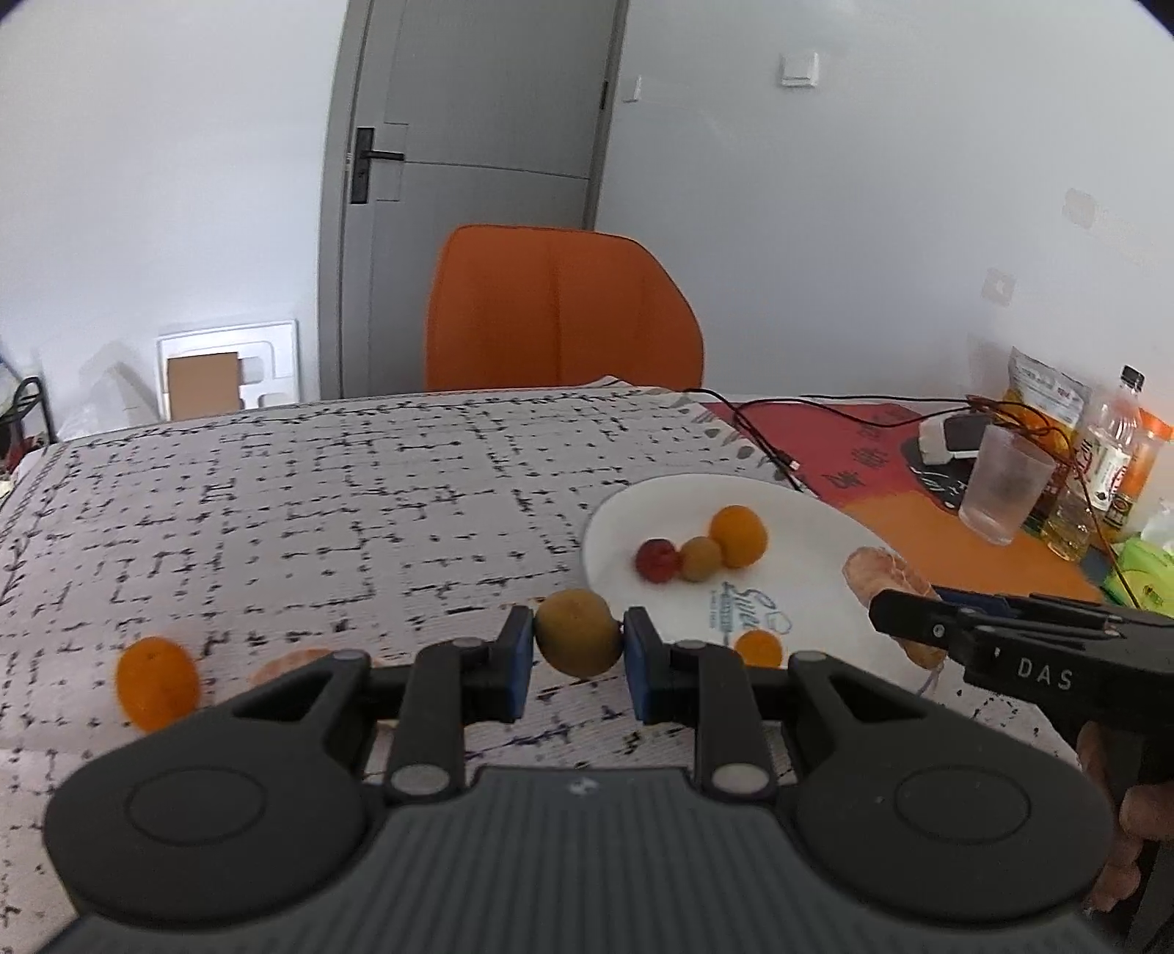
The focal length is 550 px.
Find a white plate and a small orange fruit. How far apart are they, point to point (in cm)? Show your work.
White plate: pixel (797, 594), depth ≈ 31.2 cm
Small orange fruit: pixel (735, 528), depth ≈ 31.5 cm
Offset in the image plane ≈ 5.8 cm
Depth offset = 31.5 − 31.2 = 0.3 cm
Total distance = √(offset in the image plane² + depth offset²) = √(5.8² + 0.3²) = 5.8 cm
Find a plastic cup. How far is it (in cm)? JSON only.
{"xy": [1009, 478], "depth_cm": 40.2}
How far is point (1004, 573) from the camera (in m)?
0.386
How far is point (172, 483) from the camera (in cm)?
32.0
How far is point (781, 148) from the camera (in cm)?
95.1
